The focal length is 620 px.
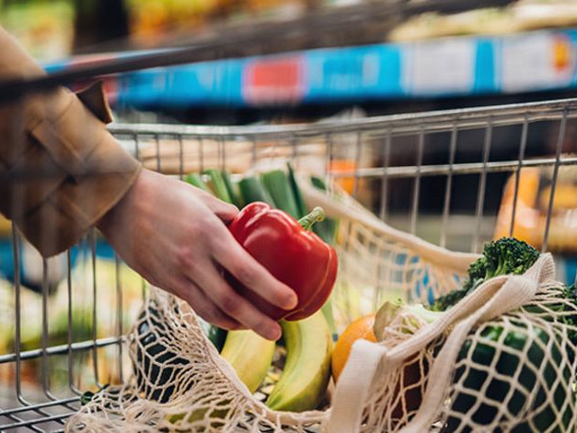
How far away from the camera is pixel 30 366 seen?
1809 mm

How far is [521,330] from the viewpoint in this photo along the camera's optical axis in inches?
24.9

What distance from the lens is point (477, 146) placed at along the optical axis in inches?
73.4

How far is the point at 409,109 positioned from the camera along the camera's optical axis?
1.99 m

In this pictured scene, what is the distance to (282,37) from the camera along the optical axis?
1.21 feet

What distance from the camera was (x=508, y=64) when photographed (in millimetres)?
1731

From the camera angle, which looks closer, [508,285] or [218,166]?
[508,285]

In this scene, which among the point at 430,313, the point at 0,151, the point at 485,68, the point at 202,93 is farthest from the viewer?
the point at 485,68

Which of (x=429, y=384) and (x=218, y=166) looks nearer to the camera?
(x=429, y=384)

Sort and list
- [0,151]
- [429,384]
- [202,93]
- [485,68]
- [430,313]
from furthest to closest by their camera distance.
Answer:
[485,68] > [202,93] > [430,313] > [429,384] > [0,151]

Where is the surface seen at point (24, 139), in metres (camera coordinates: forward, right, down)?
(0.45, -0.19, -0.06)

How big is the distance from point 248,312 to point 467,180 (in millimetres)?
1514

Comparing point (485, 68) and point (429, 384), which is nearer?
point (429, 384)

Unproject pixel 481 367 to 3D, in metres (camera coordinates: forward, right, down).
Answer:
(0.61, 0.19, 0.15)

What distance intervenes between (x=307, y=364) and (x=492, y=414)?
0.38 meters

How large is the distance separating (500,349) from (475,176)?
1.45 meters

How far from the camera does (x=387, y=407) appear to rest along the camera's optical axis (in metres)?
0.66

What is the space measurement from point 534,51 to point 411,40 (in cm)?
136

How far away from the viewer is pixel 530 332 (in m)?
0.63

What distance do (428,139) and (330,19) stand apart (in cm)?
156

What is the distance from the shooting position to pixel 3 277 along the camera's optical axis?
1959mm

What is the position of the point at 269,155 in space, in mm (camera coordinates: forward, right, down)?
(1452, -45, -142)

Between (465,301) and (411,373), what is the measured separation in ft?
0.43
